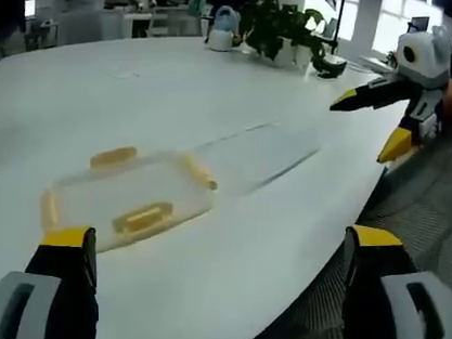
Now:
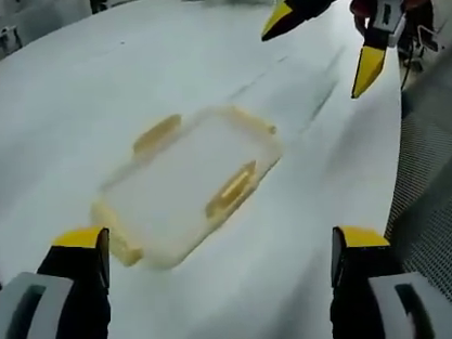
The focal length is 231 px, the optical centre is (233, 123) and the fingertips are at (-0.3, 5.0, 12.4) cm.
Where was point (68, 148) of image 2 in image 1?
[50, 146]
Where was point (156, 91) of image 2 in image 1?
[143, 121]
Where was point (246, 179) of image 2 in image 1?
[158, 215]
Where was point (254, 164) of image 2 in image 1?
[170, 206]
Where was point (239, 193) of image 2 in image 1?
[148, 224]
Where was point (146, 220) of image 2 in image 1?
[76, 218]
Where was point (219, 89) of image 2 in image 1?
[195, 137]
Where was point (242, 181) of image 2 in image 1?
[151, 215]
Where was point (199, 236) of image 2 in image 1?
[107, 246]
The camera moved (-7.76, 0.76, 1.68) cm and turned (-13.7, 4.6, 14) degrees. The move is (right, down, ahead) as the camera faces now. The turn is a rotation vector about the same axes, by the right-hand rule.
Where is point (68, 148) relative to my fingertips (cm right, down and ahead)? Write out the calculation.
Match in image 1: (50, 146)
Lens distortion: too large to triangulate
Depth ~ 23.6 cm
Right of the camera ~ -20.7 cm
Down from the camera ~ 3.2 cm
Offset = (right, down, depth) - fingertips = (-20.7, 3.2, 23.6) - (-0.3, 5.0, 12.4) = (-20.4, -1.8, 11.2) cm
Between the fingers? no
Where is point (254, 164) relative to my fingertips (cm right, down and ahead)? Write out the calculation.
Match in image 1: (170, 206)
Lens distortion: small
Corrected for the turn = (170, 206) rotated by (13.7, -4.6, -14) degrees = (169, 163)
Shift in x = 169 - 254 = -85 px
Pixels from centre = 169 - 233 = -64 px
Depth = (focal length * move right - pixels from centre * move ahead) / shift = (231 * (-7.76) - (-64) * 1.68) / (-85) = (-1792.56 - (-107.52)) / (-85) = -1685.04 / (-85) = 19.8 cm
Right of the camera = (x - centre x) * depth / focal length = (254 - 233) * 19.8 / 231 = 1.8 cm
Down from the camera = (y - centre y) * depth / focal length = (164 - 123) * 19.8 / 231 = 3.5 cm
Offset = (right, down, depth) - fingertips = (1.8, 3.5, 19.8) - (-0.3, 5.0, 12.4) = (2.1, -1.5, 7.4) cm
Between the fingers? no
